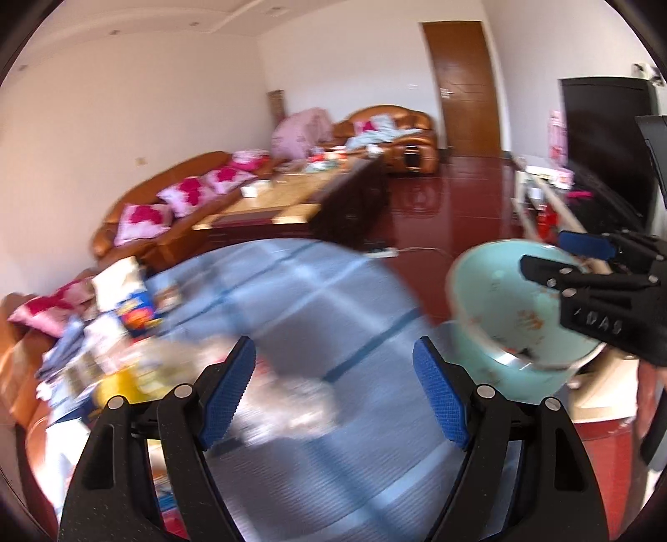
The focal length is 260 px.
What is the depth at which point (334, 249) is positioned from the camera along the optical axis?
0.34m

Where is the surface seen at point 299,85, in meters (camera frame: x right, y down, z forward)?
(-0.548, -2.959, 3.205)

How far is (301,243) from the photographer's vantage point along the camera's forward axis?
38.9cm

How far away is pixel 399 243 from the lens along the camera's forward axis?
148.8 cm

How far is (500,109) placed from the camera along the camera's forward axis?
7.810ft

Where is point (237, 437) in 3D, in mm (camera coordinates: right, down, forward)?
(-76, 128, 161)

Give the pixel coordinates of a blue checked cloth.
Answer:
(317, 300)

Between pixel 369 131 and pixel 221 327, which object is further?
pixel 369 131

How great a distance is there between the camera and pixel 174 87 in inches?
79.90

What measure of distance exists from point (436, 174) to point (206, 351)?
2.82 meters

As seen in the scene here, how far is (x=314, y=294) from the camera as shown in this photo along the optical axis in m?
0.28

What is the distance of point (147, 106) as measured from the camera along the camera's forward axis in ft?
5.99

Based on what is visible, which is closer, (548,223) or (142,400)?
(142,400)

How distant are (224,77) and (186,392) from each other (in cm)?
407.2

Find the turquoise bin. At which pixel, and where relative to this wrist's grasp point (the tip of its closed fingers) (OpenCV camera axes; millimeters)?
(517, 317), offset (302, 36, 212)

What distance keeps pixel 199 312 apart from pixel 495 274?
0.42 metres

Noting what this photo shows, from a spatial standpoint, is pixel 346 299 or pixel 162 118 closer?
pixel 346 299

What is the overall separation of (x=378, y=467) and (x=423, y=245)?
4.664 ft

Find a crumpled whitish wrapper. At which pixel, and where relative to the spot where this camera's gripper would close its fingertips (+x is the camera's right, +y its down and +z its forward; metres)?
(300, 404), offset (-0.023, 0.054, 0.028)

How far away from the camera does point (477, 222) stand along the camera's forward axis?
1.52 meters
